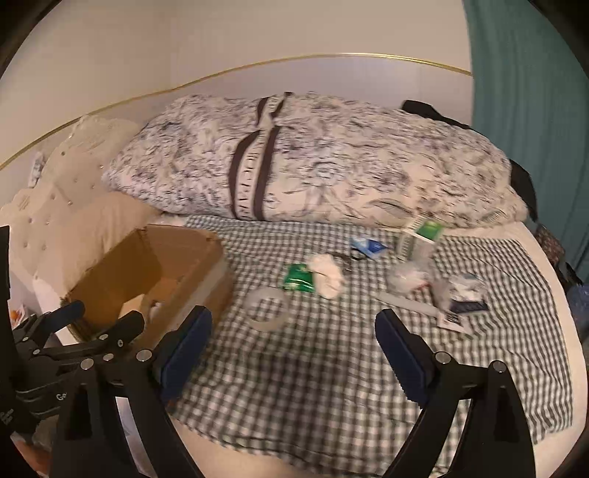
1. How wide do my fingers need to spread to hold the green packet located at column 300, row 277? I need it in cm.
Around 5.4 cm across.
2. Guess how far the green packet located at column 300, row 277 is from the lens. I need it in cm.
Maybe 43.3 cm.
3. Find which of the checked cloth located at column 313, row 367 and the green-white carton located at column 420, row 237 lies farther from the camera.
Looks like the green-white carton.
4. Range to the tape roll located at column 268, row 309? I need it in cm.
It's roughly 40.0 cm from the lens.
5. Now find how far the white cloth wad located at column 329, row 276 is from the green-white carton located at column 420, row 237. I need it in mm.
That's roughly 203 mm.
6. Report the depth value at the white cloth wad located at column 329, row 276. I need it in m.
It's about 0.419 m away.
